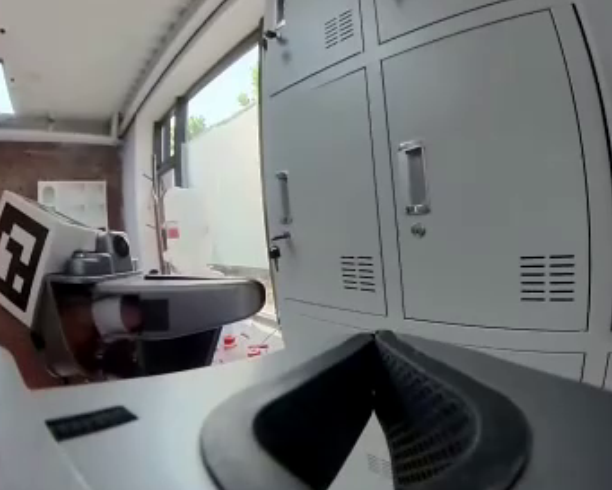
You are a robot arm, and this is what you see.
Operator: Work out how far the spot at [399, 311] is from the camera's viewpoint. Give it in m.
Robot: 0.410 m.
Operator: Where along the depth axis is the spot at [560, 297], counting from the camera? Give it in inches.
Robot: 9.3 in.
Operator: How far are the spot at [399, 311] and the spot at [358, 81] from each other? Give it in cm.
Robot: 38.2 cm.
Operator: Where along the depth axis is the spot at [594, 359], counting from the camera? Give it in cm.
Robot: 21.1 cm.
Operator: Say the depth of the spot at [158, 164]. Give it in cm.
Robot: 347.9 cm.
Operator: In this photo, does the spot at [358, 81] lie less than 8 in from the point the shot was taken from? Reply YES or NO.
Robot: NO.
